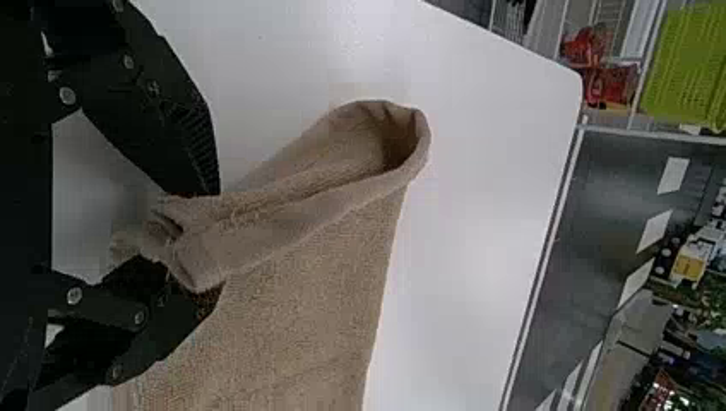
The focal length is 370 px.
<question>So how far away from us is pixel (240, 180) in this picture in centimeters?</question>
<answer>approximately 18.5 centimetres</answer>
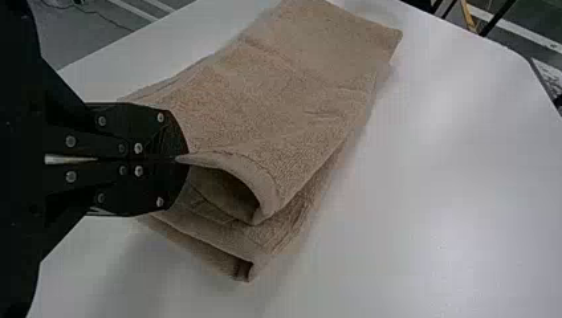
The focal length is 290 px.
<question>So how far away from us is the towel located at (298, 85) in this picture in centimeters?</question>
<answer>approximately 31.2 centimetres</answer>
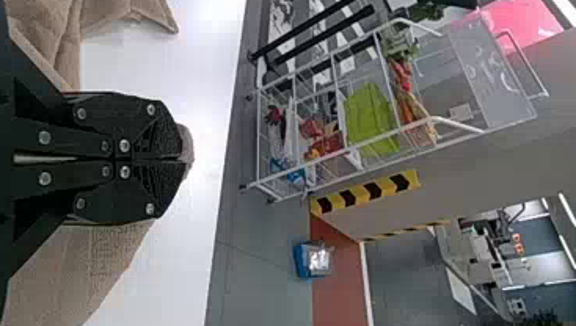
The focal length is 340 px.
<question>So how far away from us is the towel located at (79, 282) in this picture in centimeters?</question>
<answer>approximately 32.2 centimetres</answer>
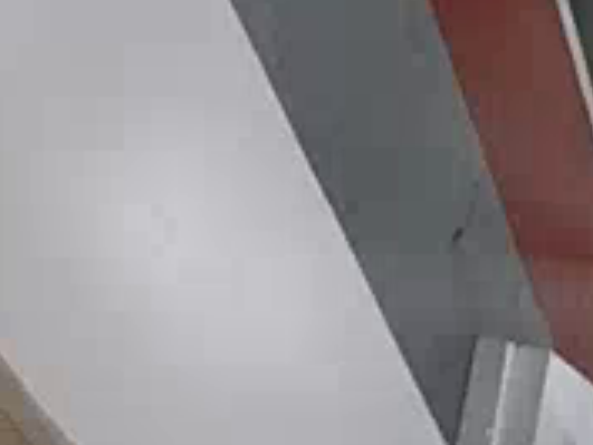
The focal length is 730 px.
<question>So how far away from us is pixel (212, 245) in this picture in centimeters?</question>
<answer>approximately 33.8 centimetres</answer>
